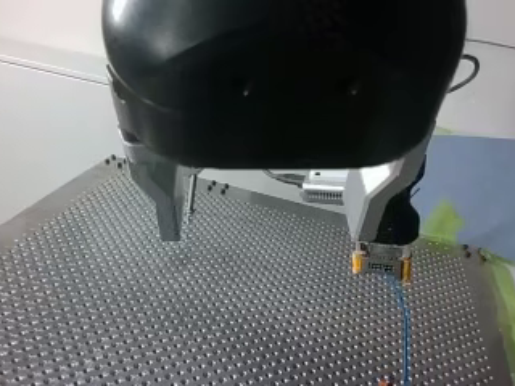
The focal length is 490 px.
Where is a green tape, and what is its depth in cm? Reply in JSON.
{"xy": [443, 225], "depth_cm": 100.9}
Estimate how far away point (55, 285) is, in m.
0.691
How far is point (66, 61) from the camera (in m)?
1.716
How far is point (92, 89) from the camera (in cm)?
163.2
